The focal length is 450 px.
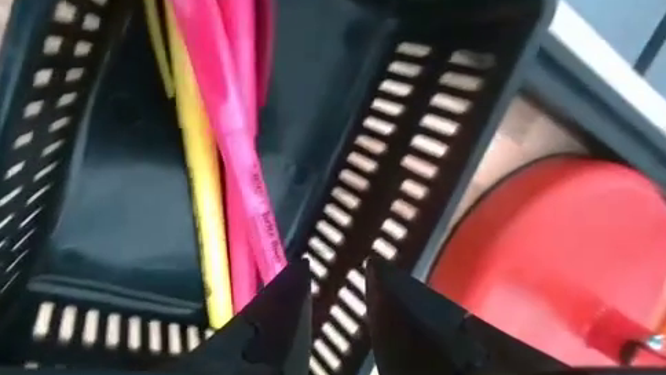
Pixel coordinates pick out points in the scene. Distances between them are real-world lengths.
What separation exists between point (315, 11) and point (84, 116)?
79 mm

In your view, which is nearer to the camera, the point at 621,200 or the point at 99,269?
the point at 99,269

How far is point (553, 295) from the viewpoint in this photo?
0.702 feet

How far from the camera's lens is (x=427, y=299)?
0.08 meters

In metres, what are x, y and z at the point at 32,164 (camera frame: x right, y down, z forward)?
(-0.070, -0.005, 0.098)

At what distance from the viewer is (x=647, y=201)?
22.2cm

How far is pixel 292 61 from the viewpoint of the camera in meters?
0.15

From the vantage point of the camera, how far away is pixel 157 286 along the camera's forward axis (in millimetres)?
153

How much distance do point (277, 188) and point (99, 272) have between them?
2.63 inches

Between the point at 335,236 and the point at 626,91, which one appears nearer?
the point at 335,236

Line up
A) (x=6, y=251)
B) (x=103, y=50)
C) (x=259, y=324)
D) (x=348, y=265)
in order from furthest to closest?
(x=348, y=265) > (x=103, y=50) > (x=6, y=251) > (x=259, y=324)

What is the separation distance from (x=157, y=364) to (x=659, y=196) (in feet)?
0.79

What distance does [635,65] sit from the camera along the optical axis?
21.9cm

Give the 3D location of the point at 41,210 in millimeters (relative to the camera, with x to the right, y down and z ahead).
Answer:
(-83, 6, 120)

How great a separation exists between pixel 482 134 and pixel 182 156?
3.63 inches

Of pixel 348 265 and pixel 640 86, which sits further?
pixel 640 86

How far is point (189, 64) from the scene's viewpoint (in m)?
0.12

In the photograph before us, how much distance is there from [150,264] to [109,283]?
15 millimetres

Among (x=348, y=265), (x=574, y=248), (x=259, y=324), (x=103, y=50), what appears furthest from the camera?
(x=574, y=248)

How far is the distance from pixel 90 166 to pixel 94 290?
0.04 m

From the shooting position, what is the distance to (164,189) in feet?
0.47

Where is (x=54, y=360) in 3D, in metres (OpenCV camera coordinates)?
(-0.079, 0.049, 0.119)

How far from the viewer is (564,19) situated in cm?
19.2
